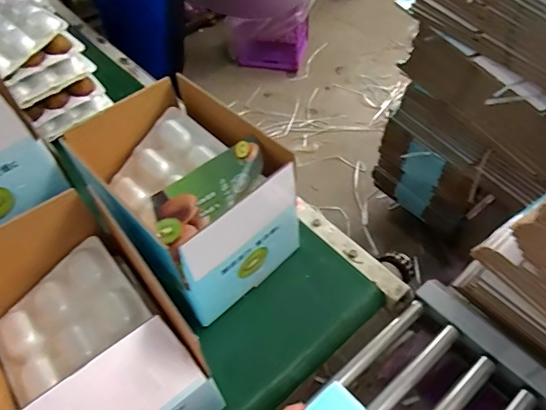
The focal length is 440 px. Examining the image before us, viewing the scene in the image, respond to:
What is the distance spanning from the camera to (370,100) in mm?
2065

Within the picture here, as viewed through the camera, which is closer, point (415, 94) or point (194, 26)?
point (415, 94)

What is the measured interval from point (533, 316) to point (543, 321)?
0.017 meters

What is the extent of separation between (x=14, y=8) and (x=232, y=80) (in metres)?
1.274

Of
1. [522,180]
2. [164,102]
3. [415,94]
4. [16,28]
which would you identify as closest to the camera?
[164,102]

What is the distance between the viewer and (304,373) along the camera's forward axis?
72.9cm

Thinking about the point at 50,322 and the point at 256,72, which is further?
the point at 256,72

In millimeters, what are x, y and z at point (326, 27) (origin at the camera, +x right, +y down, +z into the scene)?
(313, -1035, 2584)

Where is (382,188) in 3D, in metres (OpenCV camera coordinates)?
(0.393, -0.059, 1.589)

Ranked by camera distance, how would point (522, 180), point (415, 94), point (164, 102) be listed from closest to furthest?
point (164, 102) → point (522, 180) → point (415, 94)

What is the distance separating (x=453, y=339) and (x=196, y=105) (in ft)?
1.950

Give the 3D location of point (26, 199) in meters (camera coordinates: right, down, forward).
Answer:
(-0.387, -0.009, 0.695)

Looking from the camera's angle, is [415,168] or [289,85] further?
[289,85]

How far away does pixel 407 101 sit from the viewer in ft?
4.068

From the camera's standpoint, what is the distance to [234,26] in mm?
2149

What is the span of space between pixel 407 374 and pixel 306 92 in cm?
158.4

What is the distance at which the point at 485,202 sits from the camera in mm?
1221

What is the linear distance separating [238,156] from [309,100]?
144.7 cm

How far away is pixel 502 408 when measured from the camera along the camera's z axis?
2.158 feet

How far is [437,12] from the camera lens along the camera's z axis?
100.8 centimetres

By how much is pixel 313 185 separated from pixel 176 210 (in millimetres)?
1127

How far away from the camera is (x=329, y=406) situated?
0.539 metres

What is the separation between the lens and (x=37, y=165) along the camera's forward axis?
664 mm
